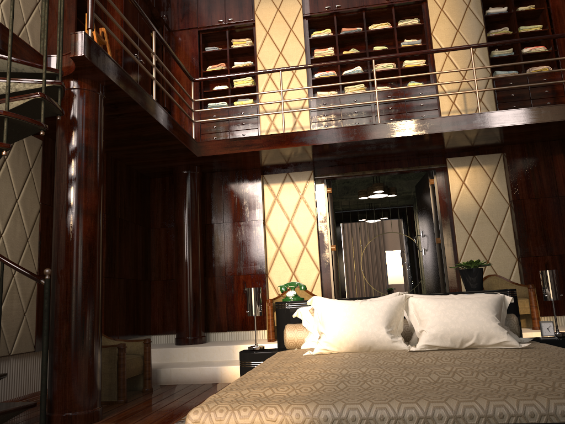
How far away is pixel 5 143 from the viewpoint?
2.43 meters

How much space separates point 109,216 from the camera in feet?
15.7

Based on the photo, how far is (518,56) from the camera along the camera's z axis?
571 cm

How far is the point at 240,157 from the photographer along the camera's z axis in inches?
206

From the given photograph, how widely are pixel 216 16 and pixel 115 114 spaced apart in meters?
2.97

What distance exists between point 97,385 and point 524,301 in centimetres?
384

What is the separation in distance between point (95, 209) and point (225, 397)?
210 cm

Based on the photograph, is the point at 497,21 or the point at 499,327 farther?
the point at 497,21

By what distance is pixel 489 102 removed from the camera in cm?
551

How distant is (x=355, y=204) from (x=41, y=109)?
540cm

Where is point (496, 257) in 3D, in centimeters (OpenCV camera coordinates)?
(228, 48, 521)

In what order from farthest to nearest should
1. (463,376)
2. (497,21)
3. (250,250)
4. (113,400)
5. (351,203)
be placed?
1. (351,203)
2. (497,21)
3. (250,250)
4. (113,400)
5. (463,376)

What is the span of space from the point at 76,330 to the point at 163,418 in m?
0.76

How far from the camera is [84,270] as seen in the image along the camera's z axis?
307 cm

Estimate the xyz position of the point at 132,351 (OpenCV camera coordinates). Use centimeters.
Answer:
(-126, 117, 408)

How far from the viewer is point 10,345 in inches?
144

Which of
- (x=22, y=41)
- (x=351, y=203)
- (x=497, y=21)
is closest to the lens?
(x=22, y=41)

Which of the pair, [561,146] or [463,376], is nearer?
[463,376]

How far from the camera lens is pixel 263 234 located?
553 cm

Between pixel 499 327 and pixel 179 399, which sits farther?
pixel 179 399

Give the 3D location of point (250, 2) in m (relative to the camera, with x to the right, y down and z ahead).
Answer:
(-0.41, -2.67, 6.23)

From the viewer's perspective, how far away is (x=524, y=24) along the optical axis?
599 cm

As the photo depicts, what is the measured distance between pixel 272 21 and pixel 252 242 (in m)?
2.78
